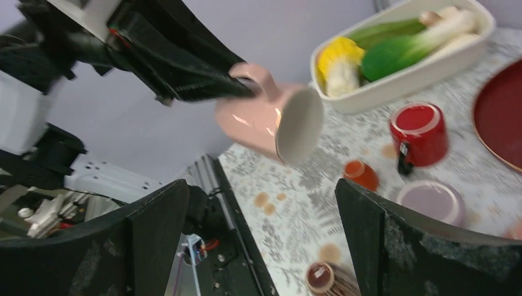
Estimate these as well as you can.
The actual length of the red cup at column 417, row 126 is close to 11.2 cm.
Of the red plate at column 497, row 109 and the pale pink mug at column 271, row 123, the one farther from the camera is the red plate.
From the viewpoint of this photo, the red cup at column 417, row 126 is 43.0 cm away.
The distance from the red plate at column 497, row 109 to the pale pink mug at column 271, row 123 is 46.2 cm.
